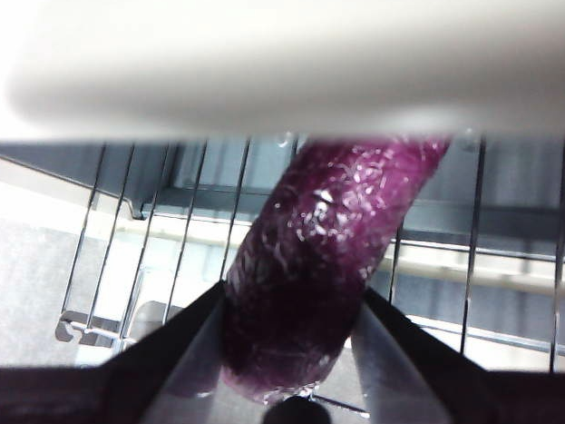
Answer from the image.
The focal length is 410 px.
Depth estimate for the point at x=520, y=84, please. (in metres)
0.09
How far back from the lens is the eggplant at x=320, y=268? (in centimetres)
10
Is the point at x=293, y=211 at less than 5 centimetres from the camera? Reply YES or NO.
NO
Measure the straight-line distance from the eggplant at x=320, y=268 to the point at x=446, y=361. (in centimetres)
3
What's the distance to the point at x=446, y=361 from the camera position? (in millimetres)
83
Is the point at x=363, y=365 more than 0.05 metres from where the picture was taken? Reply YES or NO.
YES
